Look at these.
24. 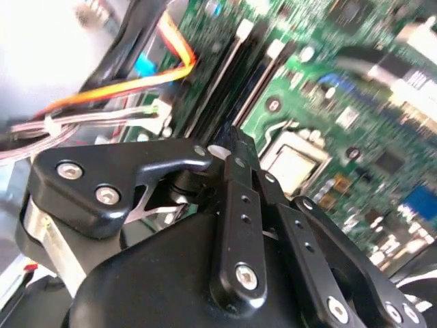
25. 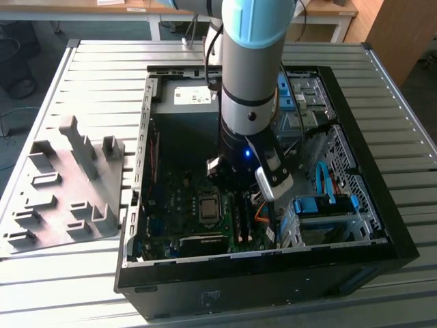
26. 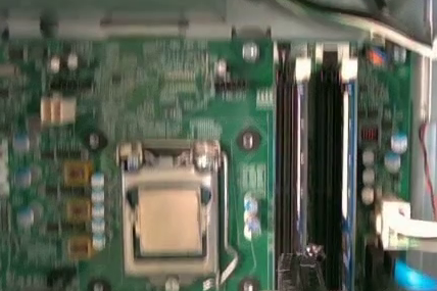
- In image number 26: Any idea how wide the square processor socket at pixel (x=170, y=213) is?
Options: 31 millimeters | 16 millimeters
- 31 millimeters
